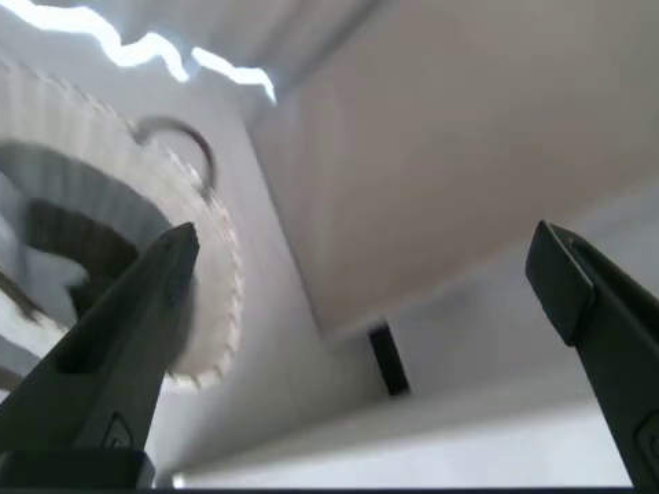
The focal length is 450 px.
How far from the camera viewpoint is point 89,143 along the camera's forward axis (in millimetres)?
717

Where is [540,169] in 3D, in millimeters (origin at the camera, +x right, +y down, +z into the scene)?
(469, -173, 983)

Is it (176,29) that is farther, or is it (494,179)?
(176,29)

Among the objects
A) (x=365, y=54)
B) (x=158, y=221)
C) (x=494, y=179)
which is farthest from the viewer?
(x=365, y=54)

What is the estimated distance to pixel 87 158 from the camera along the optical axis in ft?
2.436

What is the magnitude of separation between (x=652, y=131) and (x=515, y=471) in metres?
0.777

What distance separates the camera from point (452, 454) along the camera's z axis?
0.445 m

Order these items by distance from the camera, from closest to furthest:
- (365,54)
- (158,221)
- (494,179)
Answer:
(158,221) → (494,179) → (365,54)

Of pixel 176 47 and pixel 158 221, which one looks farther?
pixel 176 47

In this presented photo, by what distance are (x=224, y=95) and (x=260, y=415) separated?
41.36 inches

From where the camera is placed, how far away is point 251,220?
1.363 metres

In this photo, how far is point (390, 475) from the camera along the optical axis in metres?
0.492

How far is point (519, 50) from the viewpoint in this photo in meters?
1.015

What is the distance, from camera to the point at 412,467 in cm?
47.4

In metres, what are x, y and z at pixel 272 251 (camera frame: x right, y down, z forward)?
(-0.174, 0.014, 1.365)

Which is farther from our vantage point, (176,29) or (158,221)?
(176,29)

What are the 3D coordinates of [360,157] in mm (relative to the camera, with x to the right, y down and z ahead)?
(89, -259, 1279)

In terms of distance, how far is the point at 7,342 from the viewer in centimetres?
59.5

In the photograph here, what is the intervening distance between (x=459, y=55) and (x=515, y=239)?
48.4 cm

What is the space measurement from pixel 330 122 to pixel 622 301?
126.5 centimetres

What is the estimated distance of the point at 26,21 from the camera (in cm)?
113.3

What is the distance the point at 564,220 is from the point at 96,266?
3.264 ft

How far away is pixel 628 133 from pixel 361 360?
933 millimetres
